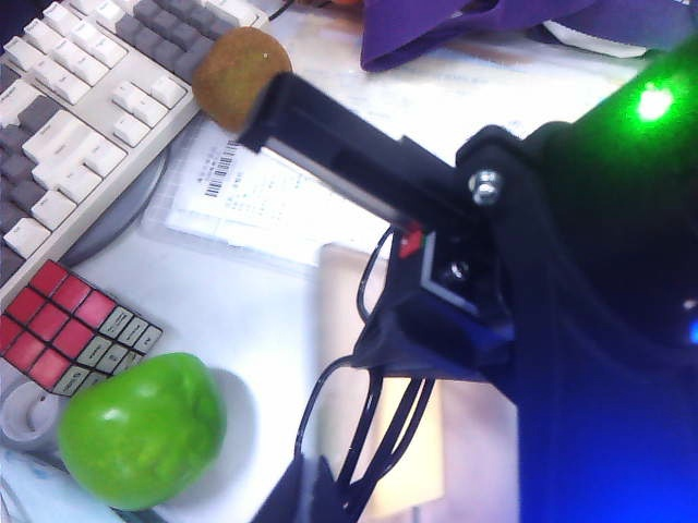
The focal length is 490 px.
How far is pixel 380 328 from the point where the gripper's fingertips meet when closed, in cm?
4.2

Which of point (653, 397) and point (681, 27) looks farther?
point (681, 27)

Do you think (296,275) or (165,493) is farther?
(296,275)

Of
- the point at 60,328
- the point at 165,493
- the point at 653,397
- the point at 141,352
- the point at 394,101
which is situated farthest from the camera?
the point at 394,101

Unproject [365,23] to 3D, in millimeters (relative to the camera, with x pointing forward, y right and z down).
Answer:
(345, 5, -166)

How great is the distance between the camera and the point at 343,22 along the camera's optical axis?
399mm

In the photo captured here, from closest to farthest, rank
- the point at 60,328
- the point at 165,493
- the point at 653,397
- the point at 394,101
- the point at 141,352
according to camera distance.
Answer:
the point at 653,397 < the point at 165,493 < the point at 60,328 < the point at 141,352 < the point at 394,101

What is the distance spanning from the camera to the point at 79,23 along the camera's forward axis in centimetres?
36.3

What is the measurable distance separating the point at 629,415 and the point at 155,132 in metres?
0.341

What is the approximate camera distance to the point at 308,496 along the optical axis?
0.088m

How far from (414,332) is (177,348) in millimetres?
249

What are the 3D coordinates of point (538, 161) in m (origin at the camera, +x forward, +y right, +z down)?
(0.112, 0.041, -0.023)

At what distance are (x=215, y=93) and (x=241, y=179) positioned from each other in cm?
6.0

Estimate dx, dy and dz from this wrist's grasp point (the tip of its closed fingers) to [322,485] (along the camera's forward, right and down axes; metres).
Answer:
(-0.009, 0.003, 0.000)

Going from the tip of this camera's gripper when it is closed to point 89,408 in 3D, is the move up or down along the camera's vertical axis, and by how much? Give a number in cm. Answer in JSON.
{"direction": "down", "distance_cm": 3.1}

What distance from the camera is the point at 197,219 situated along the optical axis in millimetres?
351

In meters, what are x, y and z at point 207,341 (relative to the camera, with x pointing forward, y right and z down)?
(0.324, -0.098, 0.052)

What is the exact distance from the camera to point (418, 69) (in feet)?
1.224

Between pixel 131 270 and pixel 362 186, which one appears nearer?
pixel 362 186

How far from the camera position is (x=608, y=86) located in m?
0.352

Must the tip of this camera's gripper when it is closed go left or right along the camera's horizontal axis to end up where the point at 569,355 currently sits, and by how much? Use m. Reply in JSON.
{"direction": "right", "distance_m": 0.051}

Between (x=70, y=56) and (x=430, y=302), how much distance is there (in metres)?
0.365

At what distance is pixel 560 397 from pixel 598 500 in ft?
0.060

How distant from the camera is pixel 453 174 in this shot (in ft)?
0.378

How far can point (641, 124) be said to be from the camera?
9.5 cm

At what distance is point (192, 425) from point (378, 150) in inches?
7.60

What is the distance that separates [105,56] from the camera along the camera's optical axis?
1.182ft
